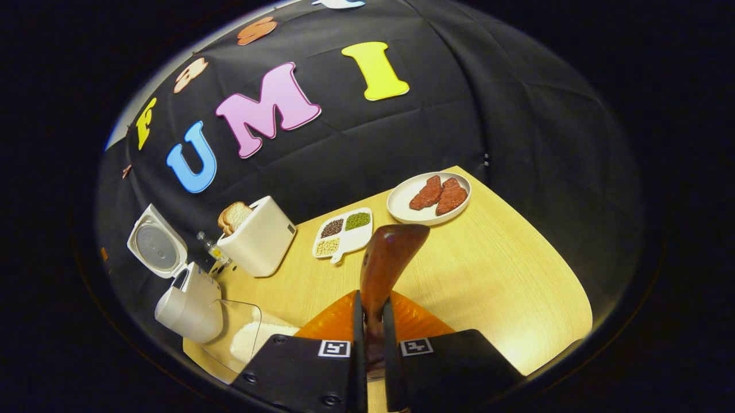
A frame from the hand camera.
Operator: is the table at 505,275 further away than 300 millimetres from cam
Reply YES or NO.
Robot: NO
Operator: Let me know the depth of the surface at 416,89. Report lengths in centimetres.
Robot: About 48.7 centimetres from the camera.
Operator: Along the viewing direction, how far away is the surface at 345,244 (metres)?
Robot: Maybe 0.390 metres.
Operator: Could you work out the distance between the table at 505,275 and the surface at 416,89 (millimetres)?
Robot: Roughly 652 millimetres.
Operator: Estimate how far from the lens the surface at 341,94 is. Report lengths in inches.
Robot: Around 18.9 inches.
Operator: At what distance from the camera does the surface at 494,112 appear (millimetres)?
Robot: The camera is 466 millimetres from the surface at 494,112.
